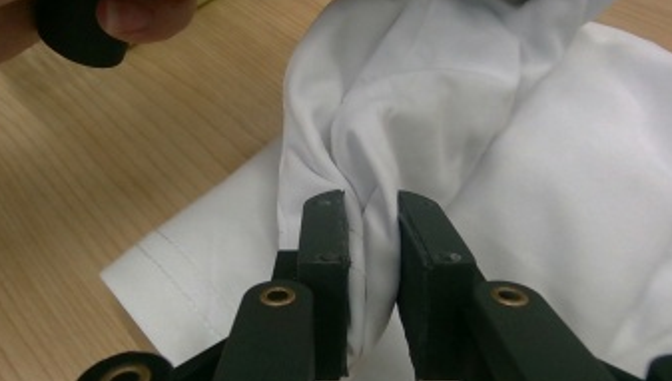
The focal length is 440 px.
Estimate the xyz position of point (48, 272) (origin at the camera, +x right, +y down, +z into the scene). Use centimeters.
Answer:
(-10.5, 3.0, 15.6)

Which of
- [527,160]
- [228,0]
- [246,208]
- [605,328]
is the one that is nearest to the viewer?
[605,328]

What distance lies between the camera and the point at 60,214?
0.556ft

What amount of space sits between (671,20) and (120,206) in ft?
0.832

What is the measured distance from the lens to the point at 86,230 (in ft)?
0.539

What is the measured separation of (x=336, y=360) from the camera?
7.6 centimetres

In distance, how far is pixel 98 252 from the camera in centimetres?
15.8

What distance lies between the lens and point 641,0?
0.209 m

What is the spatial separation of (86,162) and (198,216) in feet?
0.220

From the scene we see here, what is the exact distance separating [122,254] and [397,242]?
113mm

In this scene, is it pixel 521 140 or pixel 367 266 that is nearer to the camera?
pixel 367 266

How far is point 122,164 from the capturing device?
0.594 feet

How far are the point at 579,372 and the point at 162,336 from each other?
110 millimetres

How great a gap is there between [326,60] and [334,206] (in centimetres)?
5.3

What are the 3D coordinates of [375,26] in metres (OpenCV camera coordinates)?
(0.012, -0.051, 0.136)

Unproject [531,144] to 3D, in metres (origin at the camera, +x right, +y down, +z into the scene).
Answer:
(0.059, -0.014, 0.131)

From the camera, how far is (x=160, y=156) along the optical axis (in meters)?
0.181

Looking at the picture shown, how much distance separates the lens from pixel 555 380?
0.167 feet

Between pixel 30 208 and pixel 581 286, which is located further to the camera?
pixel 30 208

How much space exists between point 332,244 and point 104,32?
98 millimetres

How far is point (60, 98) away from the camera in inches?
8.16

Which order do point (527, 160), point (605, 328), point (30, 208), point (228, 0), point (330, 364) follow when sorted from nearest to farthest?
point (330, 364), point (605, 328), point (527, 160), point (30, 208), point (228, 0)

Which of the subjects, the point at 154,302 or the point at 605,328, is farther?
the point at 154,302
